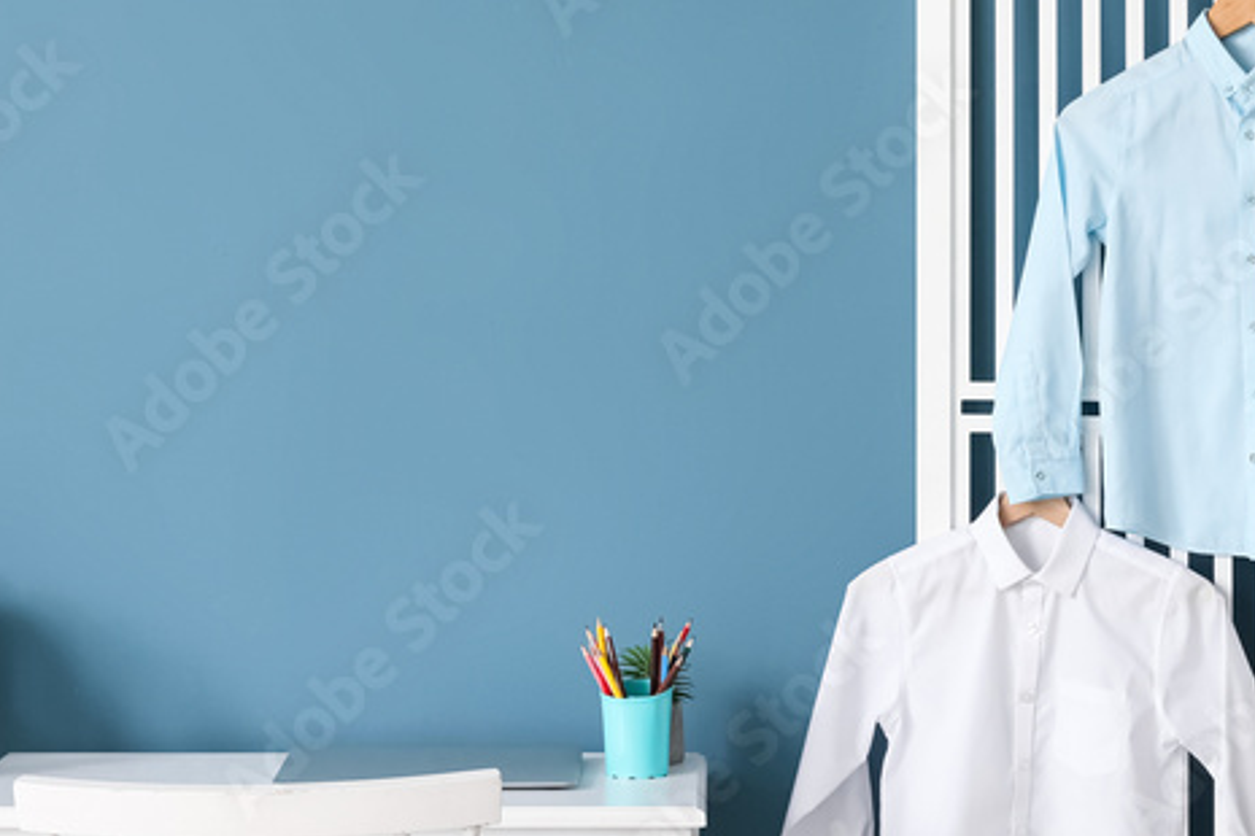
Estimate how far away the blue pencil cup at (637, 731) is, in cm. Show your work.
Edges: (637, 696), (637, 780)
Real span: about 9.7 cm
Span in pixels = 780 - 696 = 84 px
Focal length: about 2460 px
Depth = focal length * real span / span in pixels = 2460 * 9.7 / 84 = 284.1 cm
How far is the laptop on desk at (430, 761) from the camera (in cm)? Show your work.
Edges: (281, 769), (585, 767)
Real span: about 35.5 cm
Span in pixels = sqrt((585 - 281)^2 + (769 - 767)^2) = 304 px
Depth = focal length * real span / span in pixels = 2460 * 35.5 / 304 = 287.3 cm
